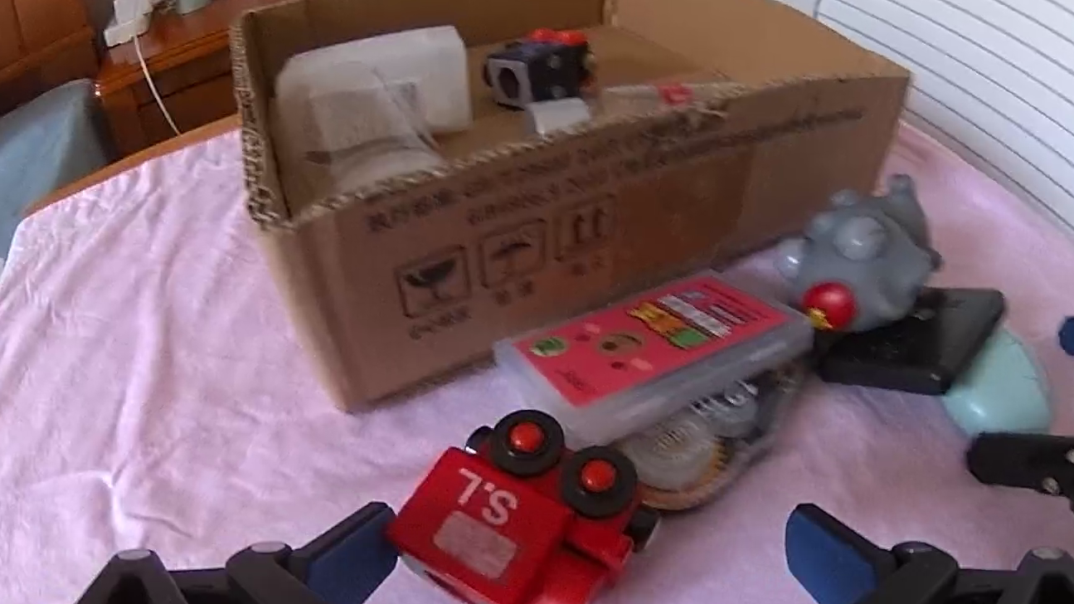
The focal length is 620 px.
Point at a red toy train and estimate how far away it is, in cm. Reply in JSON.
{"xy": [519, 526], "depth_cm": 13.5}
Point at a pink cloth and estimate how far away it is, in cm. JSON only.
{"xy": [146, 402], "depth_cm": 18.1}
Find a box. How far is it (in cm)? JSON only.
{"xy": [400, 280], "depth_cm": 15.5}
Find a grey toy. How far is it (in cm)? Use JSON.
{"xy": [870, 245], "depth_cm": 17.9}
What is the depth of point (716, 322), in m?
0.190
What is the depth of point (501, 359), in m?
0.191
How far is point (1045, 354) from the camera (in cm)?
22.0
